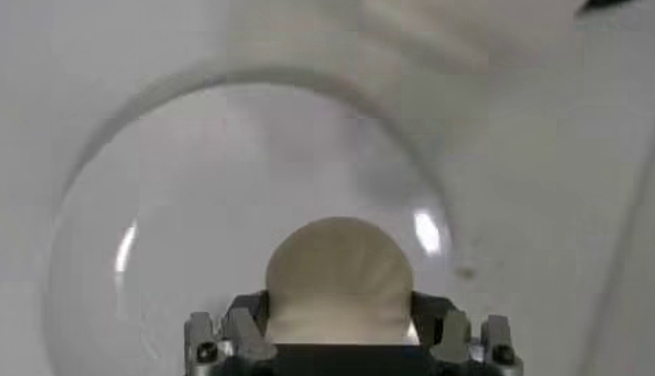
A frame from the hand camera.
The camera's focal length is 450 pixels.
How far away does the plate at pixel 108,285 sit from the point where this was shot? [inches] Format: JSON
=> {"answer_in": 12.9}
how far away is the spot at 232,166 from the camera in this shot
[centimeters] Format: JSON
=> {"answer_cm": 34.4}
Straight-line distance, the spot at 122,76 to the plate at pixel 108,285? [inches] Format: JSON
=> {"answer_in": 6.1}
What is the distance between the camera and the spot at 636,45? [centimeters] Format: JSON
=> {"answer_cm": 43.0}
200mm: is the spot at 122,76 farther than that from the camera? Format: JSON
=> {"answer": true}
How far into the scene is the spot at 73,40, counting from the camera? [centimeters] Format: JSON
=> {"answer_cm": 32.2}
